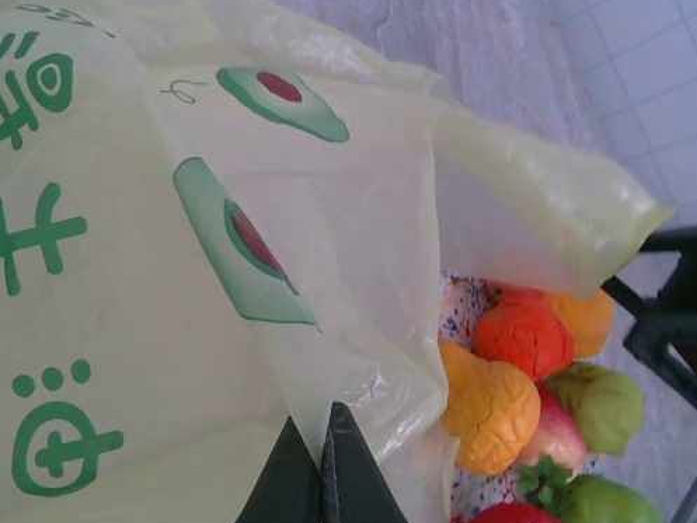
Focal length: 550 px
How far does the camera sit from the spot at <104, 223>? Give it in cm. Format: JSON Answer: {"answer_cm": 17.9}
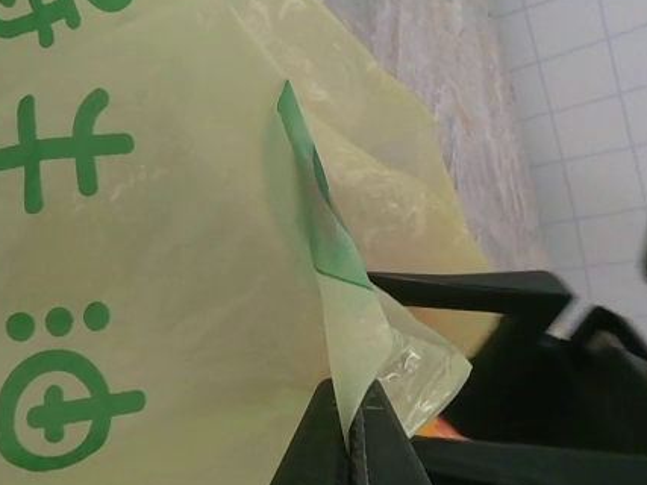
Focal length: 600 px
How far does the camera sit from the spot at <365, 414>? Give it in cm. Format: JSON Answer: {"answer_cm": 8.0}
